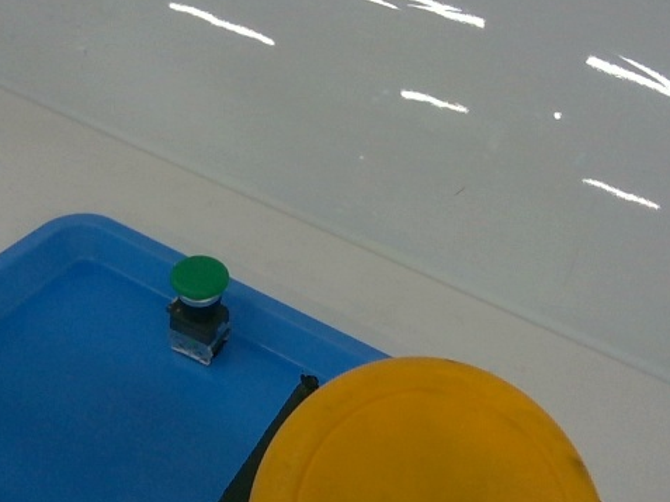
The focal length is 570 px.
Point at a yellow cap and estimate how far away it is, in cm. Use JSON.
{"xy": [419, 480], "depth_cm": 6.1}
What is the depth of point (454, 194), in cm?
52.4
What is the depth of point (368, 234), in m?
0.560
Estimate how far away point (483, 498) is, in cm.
6.1
